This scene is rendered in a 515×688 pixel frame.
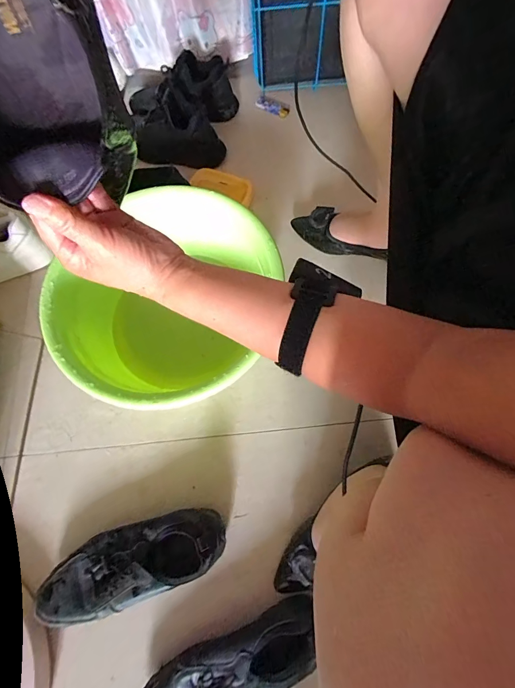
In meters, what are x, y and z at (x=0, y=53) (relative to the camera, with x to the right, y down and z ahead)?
(-0.136, -0.154, 0.181)

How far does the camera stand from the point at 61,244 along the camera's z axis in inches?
10.29

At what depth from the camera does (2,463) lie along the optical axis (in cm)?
57.8

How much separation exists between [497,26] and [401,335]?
28.6cm

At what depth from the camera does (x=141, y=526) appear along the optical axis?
1.626ft

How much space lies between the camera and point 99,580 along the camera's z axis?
1.551ft

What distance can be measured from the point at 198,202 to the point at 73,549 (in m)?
0.568

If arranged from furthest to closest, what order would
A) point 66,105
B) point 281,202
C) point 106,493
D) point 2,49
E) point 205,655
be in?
point 281,202 > point 106,493 > point 205,655 > point 66,105 > point 2,49

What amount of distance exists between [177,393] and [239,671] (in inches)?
13.76

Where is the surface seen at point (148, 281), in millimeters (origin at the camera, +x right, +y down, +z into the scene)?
(-88, -50, 276)

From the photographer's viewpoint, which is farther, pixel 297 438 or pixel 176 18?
pixel 176 18

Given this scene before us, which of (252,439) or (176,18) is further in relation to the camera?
(176,18)

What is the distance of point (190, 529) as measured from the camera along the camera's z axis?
1.543ft

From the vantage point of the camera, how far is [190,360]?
587 millimetres

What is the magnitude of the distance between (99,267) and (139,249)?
0.036 meters

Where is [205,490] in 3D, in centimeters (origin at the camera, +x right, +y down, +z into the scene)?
(-8.2, 23.1, 53.9)

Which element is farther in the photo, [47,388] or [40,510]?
[47,388]

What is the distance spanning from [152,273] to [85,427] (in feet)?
1.413

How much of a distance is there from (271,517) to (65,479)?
0.340 m

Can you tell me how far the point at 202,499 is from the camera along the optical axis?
0.535 m

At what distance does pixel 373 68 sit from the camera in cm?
34.1

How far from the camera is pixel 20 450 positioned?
57.9cm

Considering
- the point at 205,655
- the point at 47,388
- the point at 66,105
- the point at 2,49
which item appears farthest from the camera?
the point at 47,388
